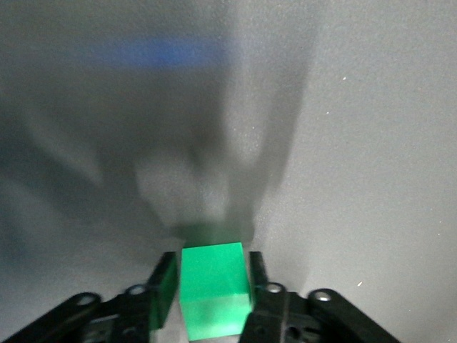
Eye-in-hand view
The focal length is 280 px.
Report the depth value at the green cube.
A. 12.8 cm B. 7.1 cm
A
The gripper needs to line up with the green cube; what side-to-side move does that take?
right by 0.3 cm
